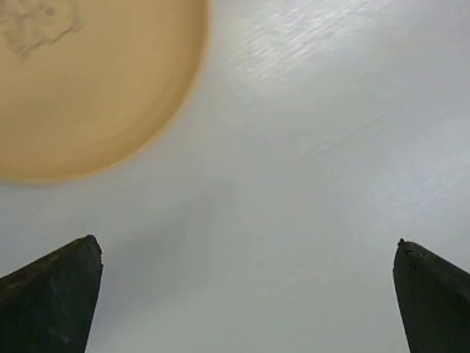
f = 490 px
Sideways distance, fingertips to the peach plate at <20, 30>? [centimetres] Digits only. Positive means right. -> -13.9
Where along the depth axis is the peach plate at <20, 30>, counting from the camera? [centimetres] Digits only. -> 28.3
